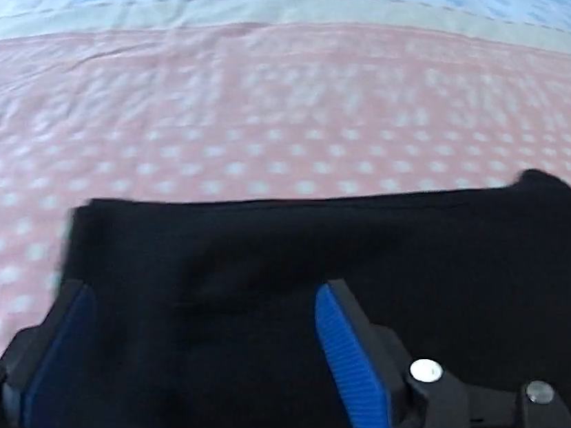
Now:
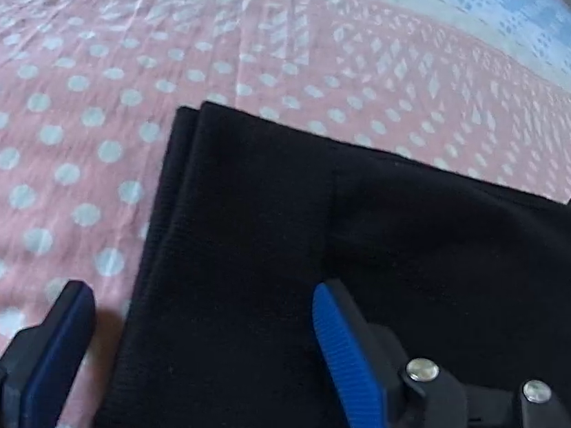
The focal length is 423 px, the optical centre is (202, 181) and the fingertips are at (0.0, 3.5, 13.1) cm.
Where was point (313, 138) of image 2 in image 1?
[177, 210]
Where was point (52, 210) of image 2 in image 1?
[0, 303]
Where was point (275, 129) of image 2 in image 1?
[143, 211]
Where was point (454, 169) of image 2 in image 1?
[364, 188]
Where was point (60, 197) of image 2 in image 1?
[5, 293]
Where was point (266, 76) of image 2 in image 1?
[169, 149]
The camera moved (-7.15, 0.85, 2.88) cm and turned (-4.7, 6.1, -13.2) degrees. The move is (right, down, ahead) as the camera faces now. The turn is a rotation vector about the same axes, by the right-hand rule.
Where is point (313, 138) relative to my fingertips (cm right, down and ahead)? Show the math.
Match in image 1: (177, 210)
Lens distortion: small
Without the rotation = (177, 210) rotated by (4.7, -6.1, 13.2) degrees = (130, 164)
Parallax in x = 130 - 313 = -183 px
Pixels from centre = 130 - 202 = -72 px
Depth = (focal length * move right - pixels from centre * move ahead) / parallax = (423 * (-7.15) - (-72) * 2.88) / (-183) = (-3024.45 - (-207.36)) / (-183) = -2817.09 / (-183) = 15.4 cm
Right of the camera = (x - centre x) * depth / focal length = (313 - 202) * 15.4 / 423 = 4.0 cm
Down from the camera = (y - centre y) * depth / focal length = (138 - 181) * 15.4 / 423 = -1.6 cm
Offset = (right, down, depth) - fingertips = (4.0, -1.6, 15.4) - (0.0, 3.5, 13.1) = (4.0, -5.1, 2.3) cm
Between the fingers? no
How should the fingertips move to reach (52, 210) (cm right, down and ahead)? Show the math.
Match in image 1: (0, 303)
Lens distortion: too large to triangulate
Depth: about 14.0 cm
Right of the camera: about -5.2 cm
Down from the camera: about 1.0 cm
Offset = (right, down, depth) - fingertips = (-5.2, 1.0, 14.0) - (0.0, 3.5, 13.1) = (-5.2, -2.5, 0.9) cm
Between the fingers? no
